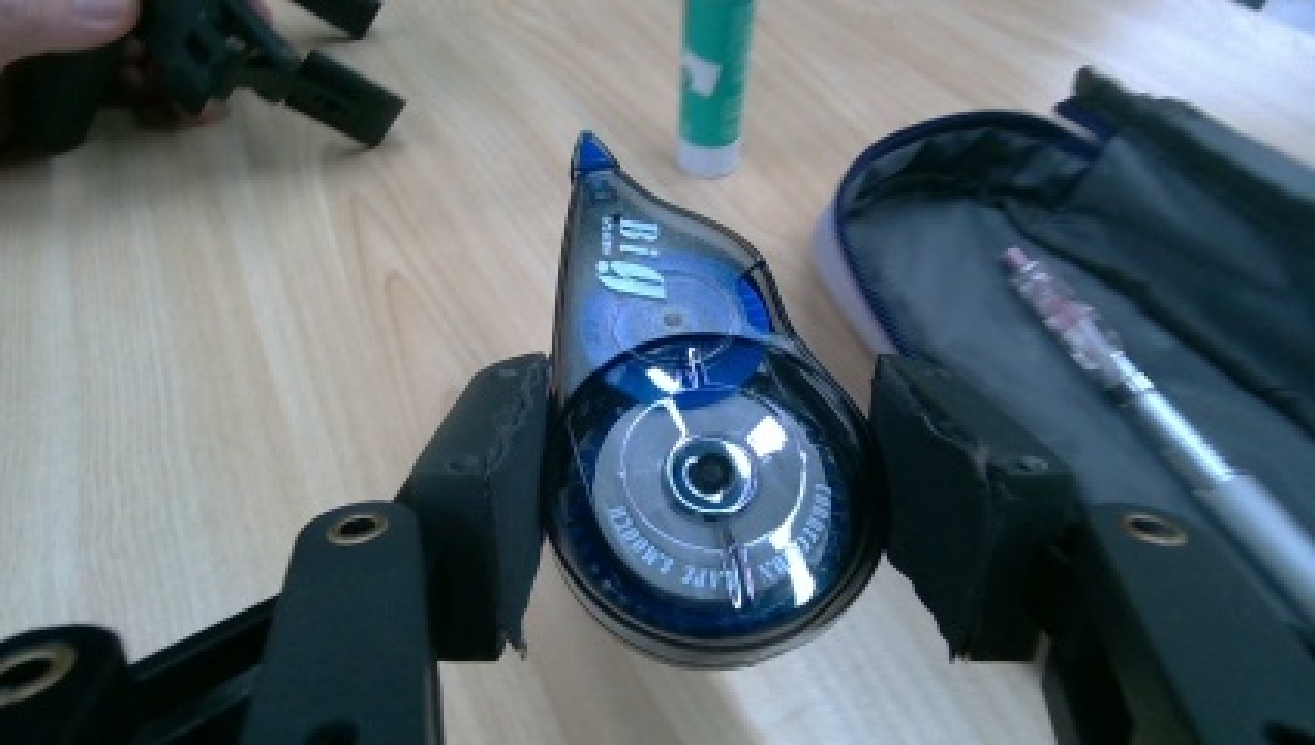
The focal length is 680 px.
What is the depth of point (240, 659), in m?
0.065
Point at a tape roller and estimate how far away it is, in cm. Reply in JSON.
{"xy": [714, 495], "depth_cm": 8.6}
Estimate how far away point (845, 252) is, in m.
0.186
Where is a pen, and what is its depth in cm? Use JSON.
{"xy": [1257, 523], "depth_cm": 17.3}
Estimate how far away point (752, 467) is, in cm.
8.7
